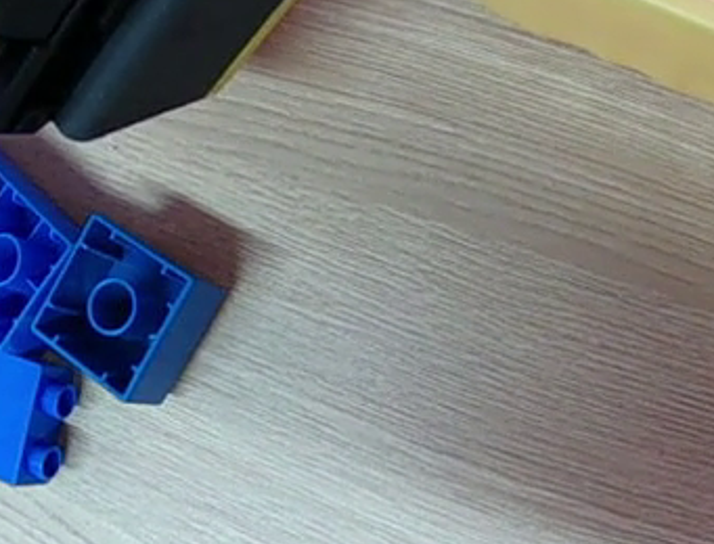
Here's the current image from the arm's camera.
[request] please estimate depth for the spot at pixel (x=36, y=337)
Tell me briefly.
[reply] It's roughly 8.0 inches from the lens.
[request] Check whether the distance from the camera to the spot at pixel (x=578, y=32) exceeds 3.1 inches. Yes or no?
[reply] Yes.
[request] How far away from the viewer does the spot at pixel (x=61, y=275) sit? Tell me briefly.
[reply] The spot at pixel (x=61, y=275) sits about 7.7 inches away.
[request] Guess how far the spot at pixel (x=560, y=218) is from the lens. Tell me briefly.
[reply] Roughly 7.6 inches.
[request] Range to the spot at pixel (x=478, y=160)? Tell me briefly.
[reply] The depth is 7.9 inches.
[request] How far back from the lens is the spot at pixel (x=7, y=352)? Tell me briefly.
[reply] Maybe 7.9 inches.
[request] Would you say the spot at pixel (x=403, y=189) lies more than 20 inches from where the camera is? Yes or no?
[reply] No.
